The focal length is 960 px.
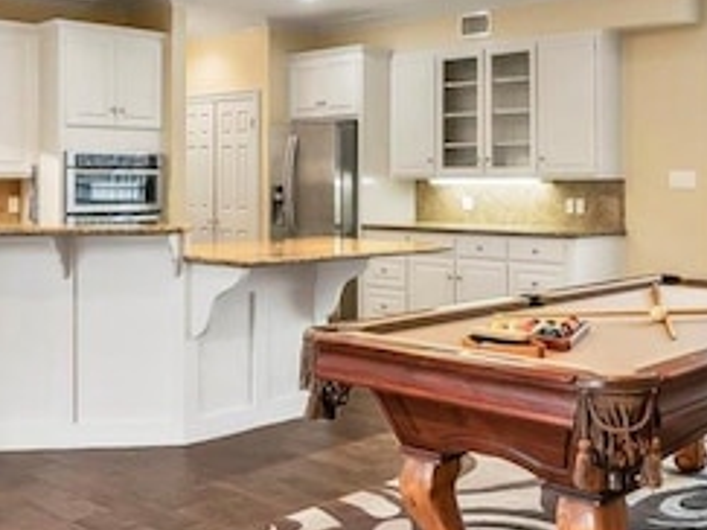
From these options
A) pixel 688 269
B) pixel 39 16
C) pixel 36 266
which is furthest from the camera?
pixel 39 16

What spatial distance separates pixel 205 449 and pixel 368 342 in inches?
86.8

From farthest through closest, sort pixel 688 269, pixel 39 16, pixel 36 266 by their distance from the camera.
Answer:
pixel 39 16 → pixel 688 269 → pixel 36 266

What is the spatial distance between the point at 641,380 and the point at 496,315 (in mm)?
1216

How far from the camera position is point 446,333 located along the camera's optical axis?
307 cm

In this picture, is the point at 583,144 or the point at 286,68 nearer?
the point at 583,144

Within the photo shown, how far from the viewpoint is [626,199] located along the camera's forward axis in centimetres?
665

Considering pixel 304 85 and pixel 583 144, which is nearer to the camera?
pixel 583 144

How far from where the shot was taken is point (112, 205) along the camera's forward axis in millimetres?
7307

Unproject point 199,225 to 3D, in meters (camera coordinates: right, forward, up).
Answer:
(-1.36, 9.27, 0.39)

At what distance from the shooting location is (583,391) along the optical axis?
2.20m

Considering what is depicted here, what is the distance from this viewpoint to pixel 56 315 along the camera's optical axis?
4.86 meters

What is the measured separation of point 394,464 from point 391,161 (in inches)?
164

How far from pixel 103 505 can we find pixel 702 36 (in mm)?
4569

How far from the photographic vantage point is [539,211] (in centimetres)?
736

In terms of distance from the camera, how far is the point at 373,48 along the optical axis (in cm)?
804

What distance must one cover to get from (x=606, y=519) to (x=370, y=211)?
19.6ft

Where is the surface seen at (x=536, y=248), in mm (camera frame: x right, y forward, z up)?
(1292, 6601, 112)

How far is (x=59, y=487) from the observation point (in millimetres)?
4302

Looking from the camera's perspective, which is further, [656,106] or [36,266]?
[656,106]

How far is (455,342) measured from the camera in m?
2.90

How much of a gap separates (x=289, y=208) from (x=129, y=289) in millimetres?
3715

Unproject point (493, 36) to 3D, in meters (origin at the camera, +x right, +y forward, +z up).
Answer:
(1.08, 7.23, 1.77)
